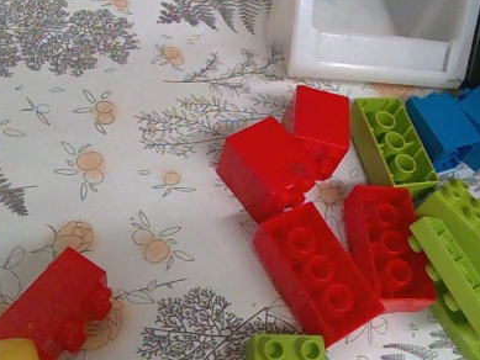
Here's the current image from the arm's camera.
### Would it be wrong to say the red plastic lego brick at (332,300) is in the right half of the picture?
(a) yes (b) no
(b) no

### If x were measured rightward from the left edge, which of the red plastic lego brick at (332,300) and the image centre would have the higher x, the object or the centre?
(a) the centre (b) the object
(b) the object

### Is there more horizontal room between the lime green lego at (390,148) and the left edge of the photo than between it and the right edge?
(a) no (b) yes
(b) yes

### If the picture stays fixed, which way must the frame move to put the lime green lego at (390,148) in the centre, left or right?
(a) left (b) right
(b) right

